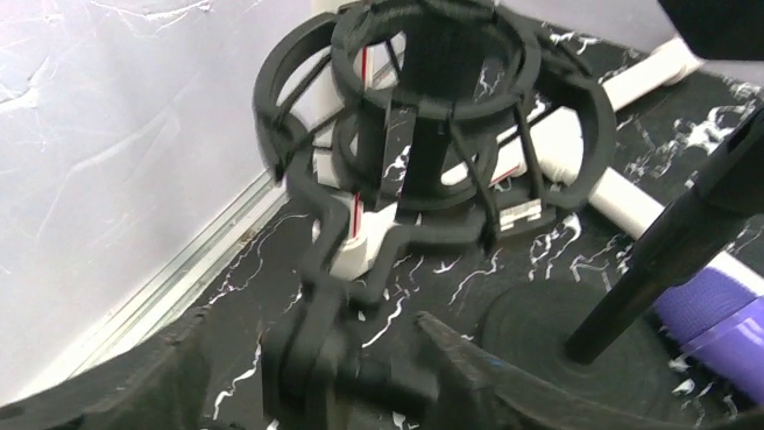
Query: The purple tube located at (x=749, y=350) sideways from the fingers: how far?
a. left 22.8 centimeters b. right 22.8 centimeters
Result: b. right 22.8 centimeters
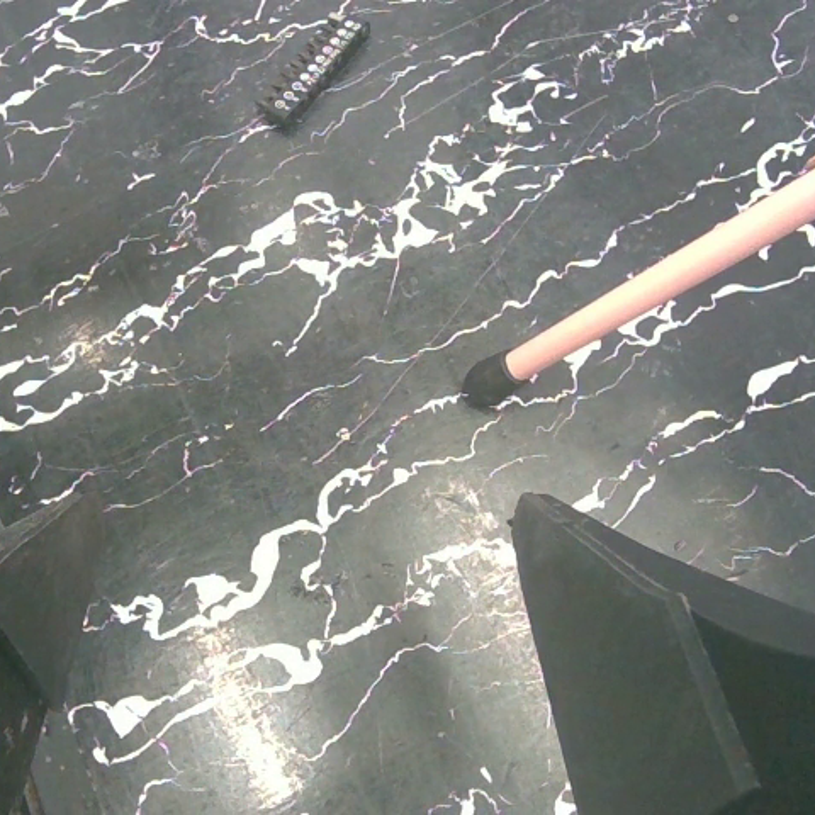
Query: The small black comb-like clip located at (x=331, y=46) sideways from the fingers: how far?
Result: Right 1.5 centimeters.
